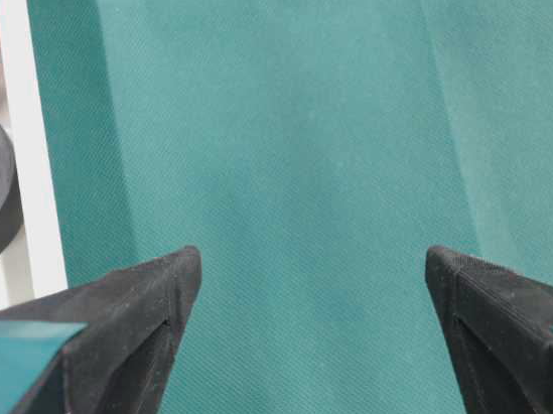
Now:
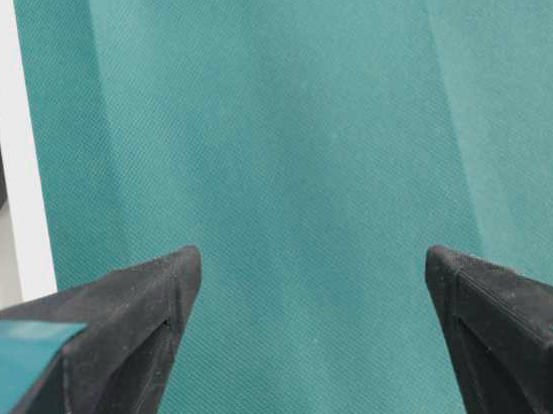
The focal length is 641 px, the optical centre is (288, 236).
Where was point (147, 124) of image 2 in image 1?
[159, 152]
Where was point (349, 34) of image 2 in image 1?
[355, 66]
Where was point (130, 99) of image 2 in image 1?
[142, 127]
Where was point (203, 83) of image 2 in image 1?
[214, 112]
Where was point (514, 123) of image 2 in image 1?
[515, 153]
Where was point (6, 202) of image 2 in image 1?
[21, 227]
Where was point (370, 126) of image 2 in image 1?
[375, 155]
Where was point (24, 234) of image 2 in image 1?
[40, 260]
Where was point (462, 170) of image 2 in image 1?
[465, 199]
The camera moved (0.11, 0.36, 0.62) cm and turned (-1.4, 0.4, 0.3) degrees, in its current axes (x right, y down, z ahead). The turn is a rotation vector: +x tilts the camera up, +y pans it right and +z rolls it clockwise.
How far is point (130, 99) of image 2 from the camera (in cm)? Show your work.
In image 1: (142, 127)
Lens distortion: small
With the camera's turn undone = (142, 127) rotated by (1.4, -0.4, -0.3) degrees = (136, 111)
Shift in y = 111 - 99 = 12 px
Pixels from centre = 111 - 236 = -125 px
Depth = (focal length × move down - pixels from centre × move ahead) / shift = (641 × 0.36 - (-125) × 0.62) / 12 = (230.76 - (-77.5)) / 12 = 308.26 / 12 = 25.7 cm
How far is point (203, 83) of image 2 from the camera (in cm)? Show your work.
In image 1: (214, 112)
Lens distortion: small
With the camera's turn undone = (214, 112) rotated by (1.4, -0.4, -0.3) degrees = (208, 96)
Shift in y = 96 - 83 = 13 px
Pixels from centre = 96 - 236 = -140 px
Depth = (focal length × move down - pixels from centre × move ahead) / shift = (641 × 0.36 - (-140) × 0.62) / 13 = (230.76 - (-86.8)) / 13 = 317.56 / 13 = 24.4 cm
